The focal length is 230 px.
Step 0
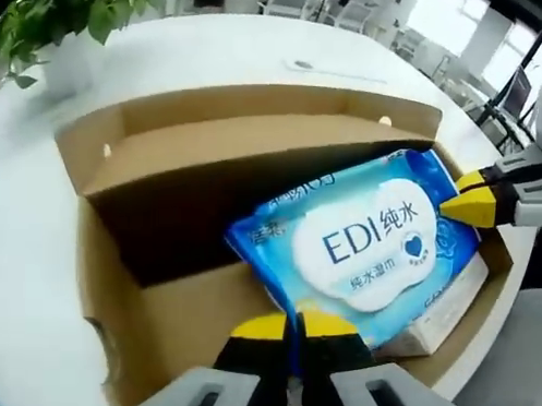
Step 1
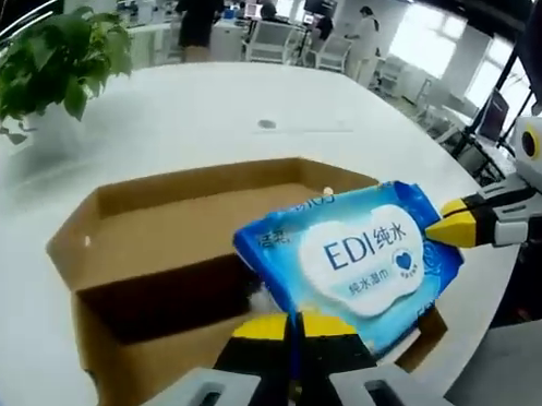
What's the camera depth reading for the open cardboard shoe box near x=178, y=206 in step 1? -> 27.5 centimeters
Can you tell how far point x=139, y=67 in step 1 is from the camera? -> 212.2 centimeters
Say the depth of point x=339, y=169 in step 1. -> 27.8 centimeters
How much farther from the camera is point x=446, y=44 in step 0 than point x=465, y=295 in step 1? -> 243.9 centimeters
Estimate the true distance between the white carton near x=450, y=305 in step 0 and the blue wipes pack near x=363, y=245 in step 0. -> 8.5 centimeters
